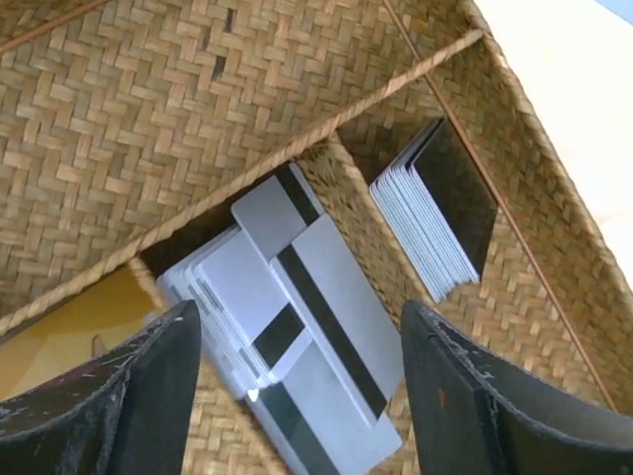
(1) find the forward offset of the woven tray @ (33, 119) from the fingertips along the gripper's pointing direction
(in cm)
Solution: 10.4
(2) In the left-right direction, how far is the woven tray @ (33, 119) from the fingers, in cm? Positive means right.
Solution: -11.4
